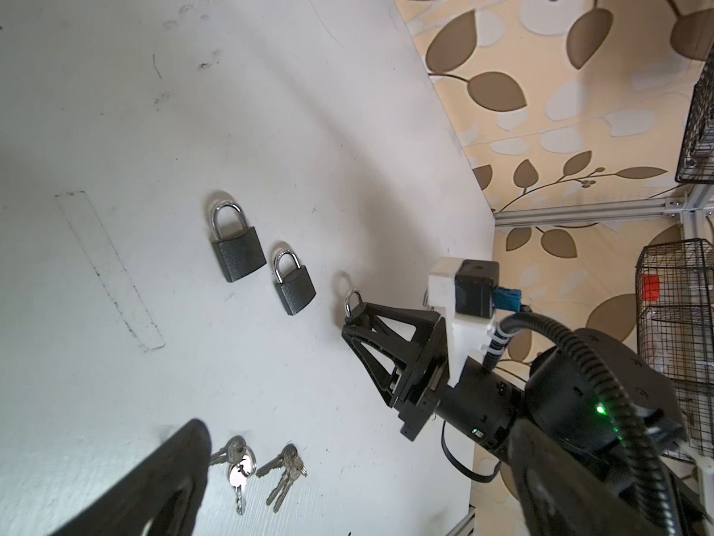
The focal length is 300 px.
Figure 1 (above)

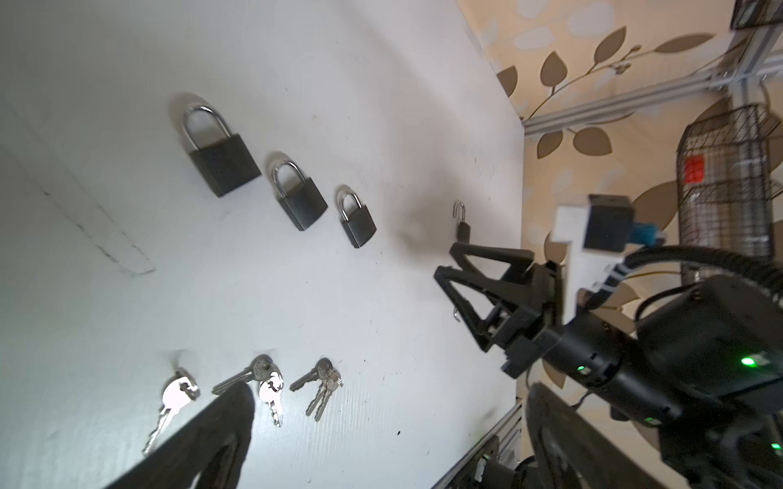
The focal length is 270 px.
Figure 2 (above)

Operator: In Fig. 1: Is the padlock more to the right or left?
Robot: Left.
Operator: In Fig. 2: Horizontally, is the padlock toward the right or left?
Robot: Left.
